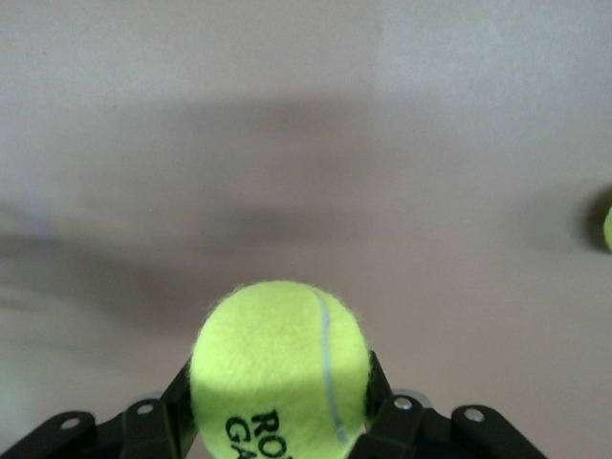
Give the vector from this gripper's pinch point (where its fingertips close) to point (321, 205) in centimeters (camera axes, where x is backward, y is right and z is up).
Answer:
(-19.3, 2.4, 8.5)

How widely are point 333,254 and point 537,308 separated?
0.204 m

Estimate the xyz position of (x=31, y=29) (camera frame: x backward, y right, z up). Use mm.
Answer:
(-346, -261, 190)

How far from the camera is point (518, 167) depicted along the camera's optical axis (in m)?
0.312

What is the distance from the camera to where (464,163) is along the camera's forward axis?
0.319 metres

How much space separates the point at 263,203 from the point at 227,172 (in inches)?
1.82

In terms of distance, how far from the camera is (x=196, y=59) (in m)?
0.330

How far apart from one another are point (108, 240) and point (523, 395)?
0.487 meters

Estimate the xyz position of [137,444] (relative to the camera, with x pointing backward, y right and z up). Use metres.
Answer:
(-0.092, -0.043, -0.053)

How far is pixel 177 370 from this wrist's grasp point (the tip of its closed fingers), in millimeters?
366

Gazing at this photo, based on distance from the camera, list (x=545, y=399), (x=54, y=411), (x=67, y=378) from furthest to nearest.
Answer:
1. (x=54, y=411)
2. (x=67, y=378)
3. (x=545, y=399)

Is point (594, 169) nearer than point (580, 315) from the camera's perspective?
Yes

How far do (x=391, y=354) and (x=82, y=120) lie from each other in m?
0.405

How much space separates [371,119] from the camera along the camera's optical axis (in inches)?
12.61

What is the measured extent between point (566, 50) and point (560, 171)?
0.306ft

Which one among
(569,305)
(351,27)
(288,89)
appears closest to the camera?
(351,27)

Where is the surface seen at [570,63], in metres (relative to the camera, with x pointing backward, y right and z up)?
(-0.279, 0.199, 0.127)

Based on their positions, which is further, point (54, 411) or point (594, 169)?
point (54, 411)

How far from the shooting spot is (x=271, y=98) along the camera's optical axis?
33.0 cm

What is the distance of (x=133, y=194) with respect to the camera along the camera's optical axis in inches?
15.39

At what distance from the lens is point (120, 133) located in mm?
368

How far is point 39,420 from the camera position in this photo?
0.565 metres

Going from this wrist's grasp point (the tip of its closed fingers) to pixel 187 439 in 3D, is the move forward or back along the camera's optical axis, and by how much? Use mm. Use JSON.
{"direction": "back", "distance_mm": 34}

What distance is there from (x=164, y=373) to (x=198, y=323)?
10.2 cm

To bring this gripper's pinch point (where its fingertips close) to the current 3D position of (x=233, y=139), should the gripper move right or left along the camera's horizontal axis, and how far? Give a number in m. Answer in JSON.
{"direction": "left", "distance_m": 0.060}

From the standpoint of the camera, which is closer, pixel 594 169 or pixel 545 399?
pixel 594 169

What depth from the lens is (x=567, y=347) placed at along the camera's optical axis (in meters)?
0.363
